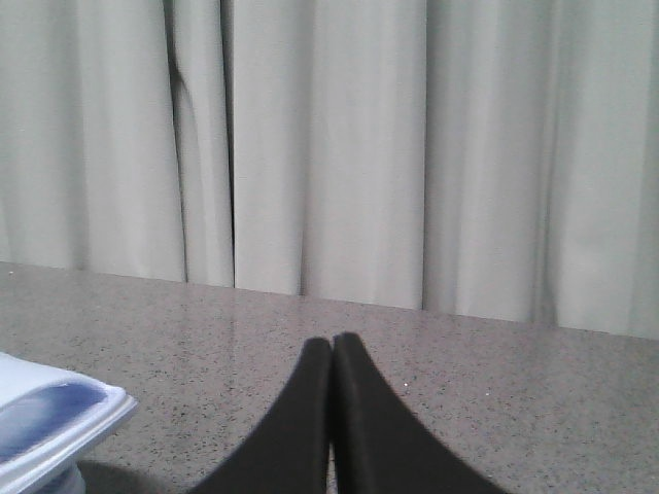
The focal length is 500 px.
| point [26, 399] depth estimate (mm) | 248 |
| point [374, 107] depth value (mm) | 635 |
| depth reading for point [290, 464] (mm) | 67 |
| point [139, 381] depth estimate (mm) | 453 |
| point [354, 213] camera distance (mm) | 675 |
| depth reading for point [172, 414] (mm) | 406 |
